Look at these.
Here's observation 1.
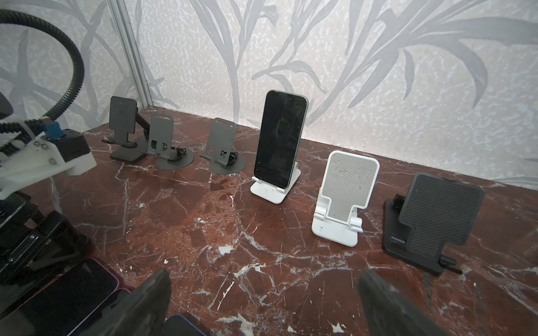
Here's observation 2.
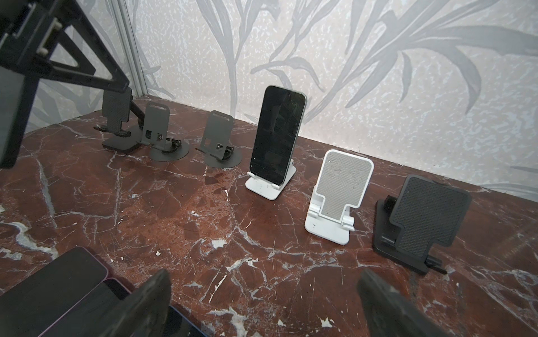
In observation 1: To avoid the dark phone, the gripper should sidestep right.
